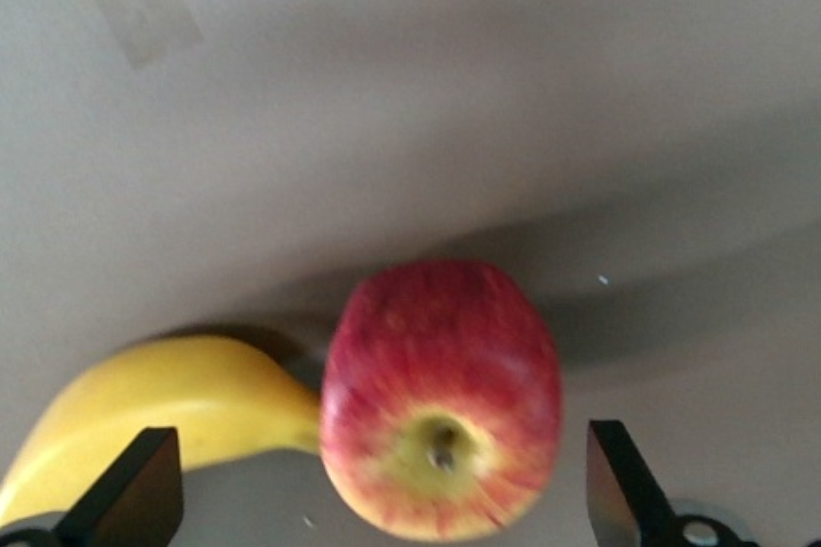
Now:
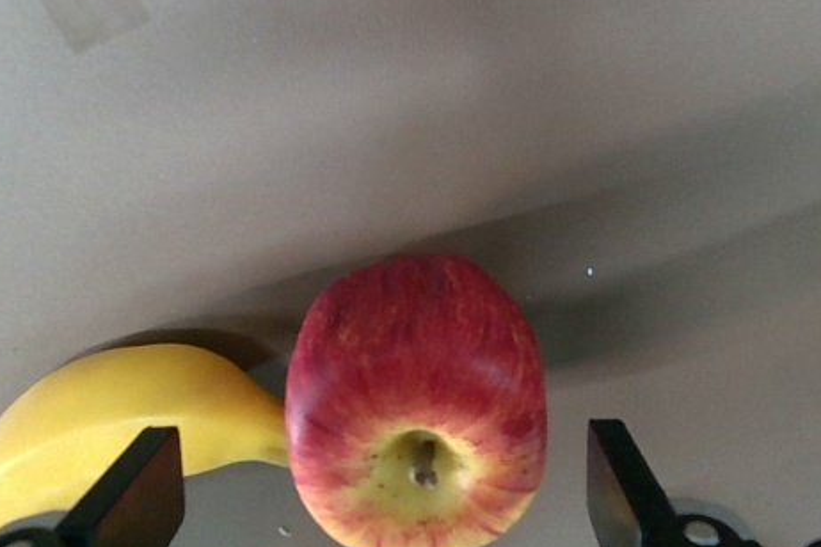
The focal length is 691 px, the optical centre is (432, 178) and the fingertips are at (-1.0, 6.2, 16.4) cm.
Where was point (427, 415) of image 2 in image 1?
[456, 401]
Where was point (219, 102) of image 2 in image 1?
[263, 114]
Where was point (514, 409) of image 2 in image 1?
[531, 402]
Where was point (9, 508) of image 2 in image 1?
[63, 485]
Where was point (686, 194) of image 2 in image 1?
[696, 206]
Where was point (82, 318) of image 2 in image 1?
[130, 312]
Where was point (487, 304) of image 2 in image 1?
[519, 308]
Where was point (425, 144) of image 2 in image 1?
[453, 155]
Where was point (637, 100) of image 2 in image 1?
[650, 115]
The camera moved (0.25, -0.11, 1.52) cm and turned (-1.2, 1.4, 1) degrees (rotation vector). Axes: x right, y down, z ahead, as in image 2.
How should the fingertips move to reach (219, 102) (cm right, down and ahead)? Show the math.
In image 1: (263, 114)
Lens distortion: small
Corrected for the turn = (263, 114) rotated by (1.2, -1.4, -1) degrees = (243, 102)
Shift in x = 243 - 219 = 24 px
Pixels from centre = 243 - 432 = -189 px
Depth = (focal length · move right - pixels from centre · move ahead) / shift = (691 · 0.25 - (-189) · 1.52) / 24 = (172.75 - (-287.28)) / 24 = 460.03 / 24 = 19.2 cm
Right of the camera = (x - centre x) · depth / focal length = (219 - 432) · 19.2 / 691 = -5.9 cm
Down from the camera = (y - centre y) · depth / focal length = (102 - 178) · 19.2 / 691 = -2.1 cm
From the fingertips = (right, down, depth) - fingertips = (-5.9, -2.1, 19.2) - (-1.0, 6.2, 16.4) = (-4.9, -8.3, 2.8) cm
Between the fingers? no
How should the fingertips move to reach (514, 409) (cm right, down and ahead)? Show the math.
In image 1: (531, 402)
Lens distortion: small
Corrected for the turn = (531, 402) rotated by (1.2, -1.4, -1) degrees = (517, 384)
Shift in y = 384 - 409 = -25 px
Pixels from centre = 384 - 178 = 206 px
Depth = (focal length · move down - pixels from centre · move ahead) / shift = (691 · (-0.11) - 206 · 1.52) / (-25) = (-76.01 - 313.12) / (-25) = -389.13 / (-25) = 15.6 cm
Right of the camera = (x - centre x) · depth / focal length = (514 - 432) · 15.6 / 691 = 1.9 cm
Down from the camera = (y - centre y) · depth / focal length = (409 - 178) · 15.6 / 691 = 5.2 cm
From the fingertips = (right, down, depth) - fingertips = (1.9, 5.2, 15.6) - (-1.0, 6.2, 16.4) = (2.9, -1.0, -0.8) cm
Between the fingers? maybe
